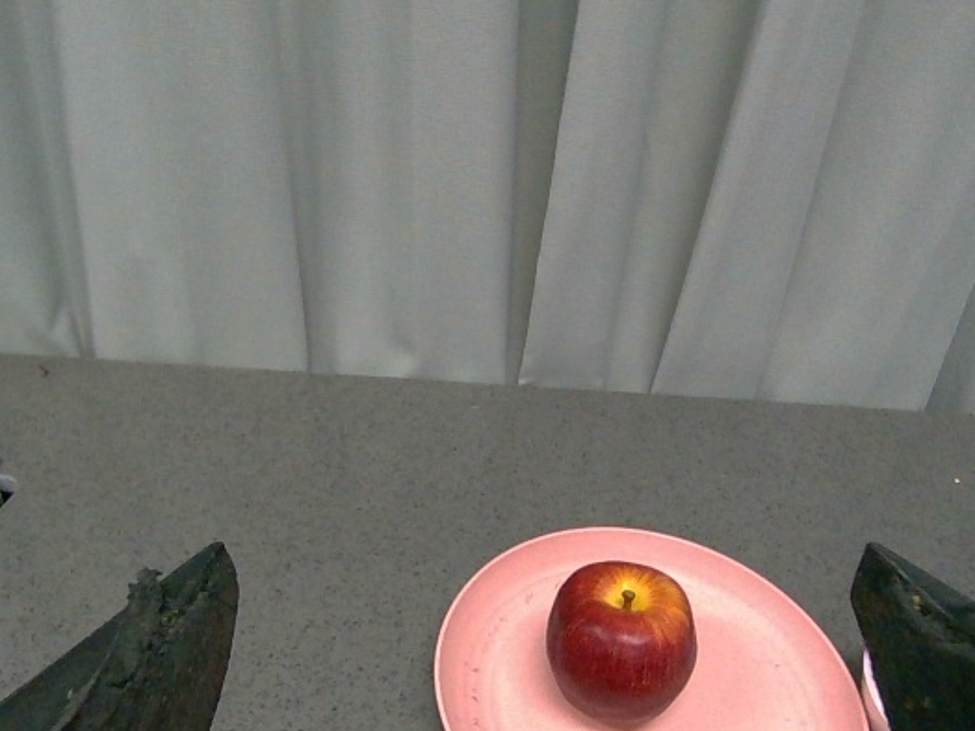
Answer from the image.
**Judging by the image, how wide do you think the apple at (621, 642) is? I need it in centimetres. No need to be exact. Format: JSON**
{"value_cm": 7}

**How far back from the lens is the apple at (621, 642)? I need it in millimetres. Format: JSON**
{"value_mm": 357}

